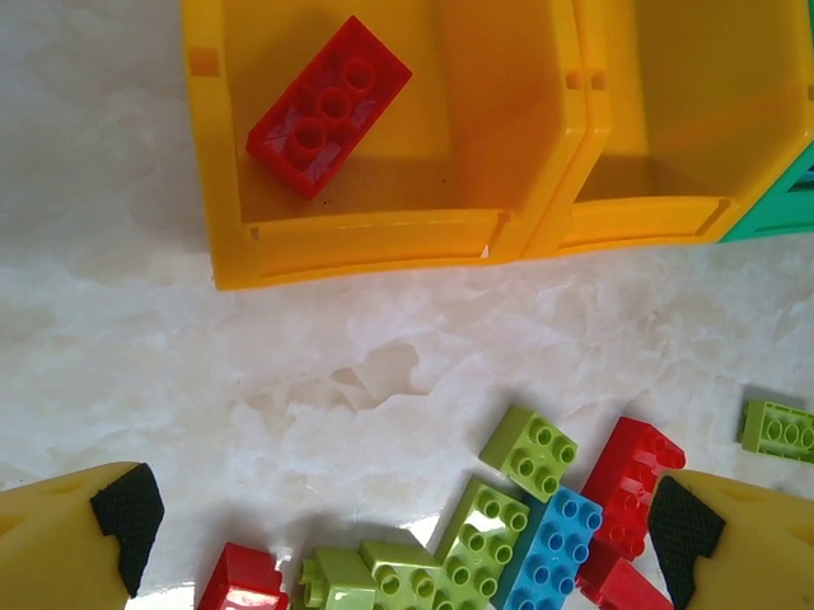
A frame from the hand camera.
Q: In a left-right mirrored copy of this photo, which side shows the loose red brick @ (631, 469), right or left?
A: left
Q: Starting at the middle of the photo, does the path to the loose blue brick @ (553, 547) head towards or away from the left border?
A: away from
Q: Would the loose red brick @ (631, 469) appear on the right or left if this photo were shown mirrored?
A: left
